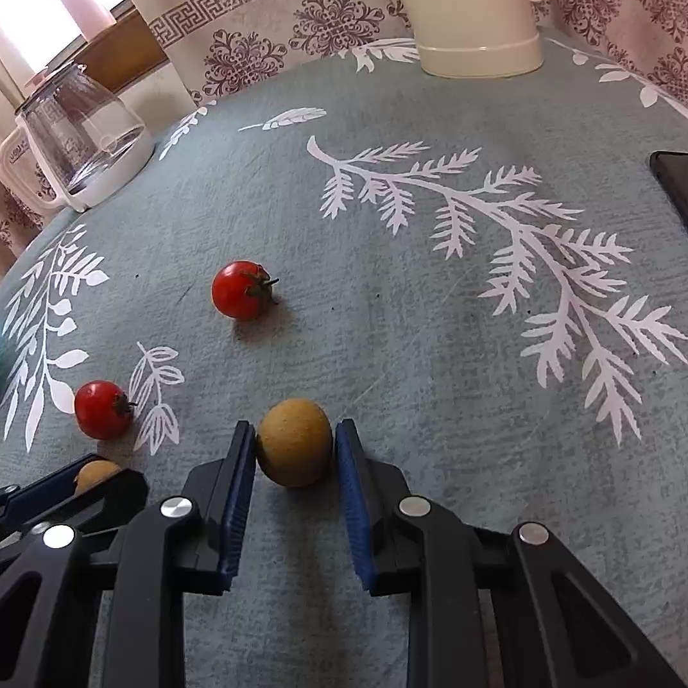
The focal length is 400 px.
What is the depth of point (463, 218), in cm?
16.5
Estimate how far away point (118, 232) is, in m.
0.336
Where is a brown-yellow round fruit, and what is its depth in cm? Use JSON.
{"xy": [296, 439], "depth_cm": 11.0}
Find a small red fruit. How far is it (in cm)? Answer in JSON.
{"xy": [103, 411], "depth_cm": 16.5}
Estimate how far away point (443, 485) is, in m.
0.104
